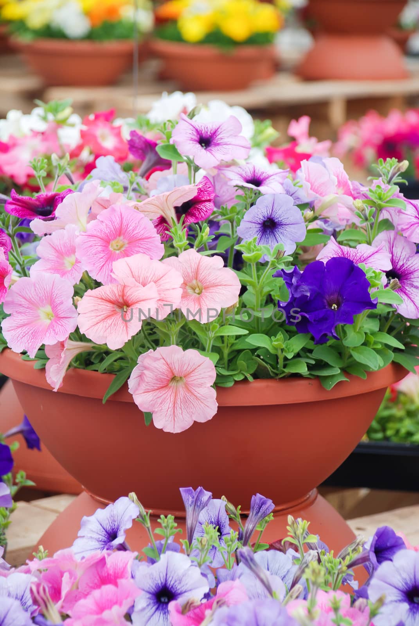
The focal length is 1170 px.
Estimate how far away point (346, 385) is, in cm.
90.0
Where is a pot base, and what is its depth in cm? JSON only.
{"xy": [273, 532], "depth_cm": 95.6}
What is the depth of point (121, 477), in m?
0.937
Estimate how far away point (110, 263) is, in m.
0.864
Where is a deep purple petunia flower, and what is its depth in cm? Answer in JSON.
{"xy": [325, 297], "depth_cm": 87.3}
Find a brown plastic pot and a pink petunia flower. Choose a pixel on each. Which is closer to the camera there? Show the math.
Brown plastic pot: at (213, 65), depth ≈ 263.7 cm
Pink petunia flower: at (174, 387), depth ≈ 85.8 cm
Compare the depths: 85.8 < 263.7
Answer: pink petunia flower
